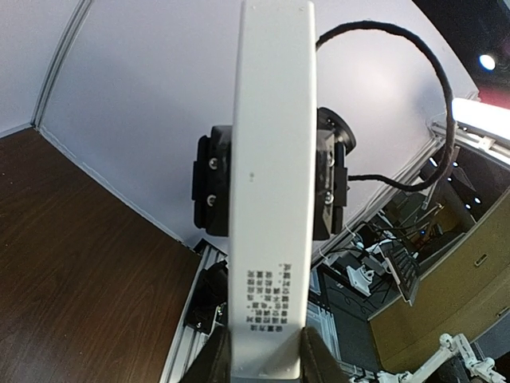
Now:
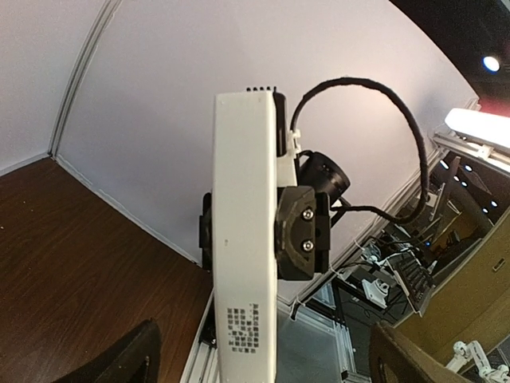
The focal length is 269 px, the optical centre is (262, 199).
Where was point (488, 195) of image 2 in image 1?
[471, 191]
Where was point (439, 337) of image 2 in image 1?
[418, 328]
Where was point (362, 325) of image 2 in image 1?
[342, 312]
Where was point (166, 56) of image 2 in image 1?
[162, 24]
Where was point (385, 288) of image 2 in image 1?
[369, 276]
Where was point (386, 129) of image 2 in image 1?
[384, 113]
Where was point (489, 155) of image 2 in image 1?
[490, 148]
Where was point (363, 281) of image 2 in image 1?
[348, 268]
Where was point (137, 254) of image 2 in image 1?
[120, 231]
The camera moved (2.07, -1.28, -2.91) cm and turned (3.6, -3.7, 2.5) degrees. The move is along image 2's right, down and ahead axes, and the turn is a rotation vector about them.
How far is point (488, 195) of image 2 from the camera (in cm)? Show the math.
In image 1: (471, 191)
Lens distortion: too large to triangulate
Depth by eye ~ 335.3 cm
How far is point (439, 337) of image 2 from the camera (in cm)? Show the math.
In image 1: (418, 328)
Lens distortion: too large to triangulate
Depth by eye ~ 200.3 cm
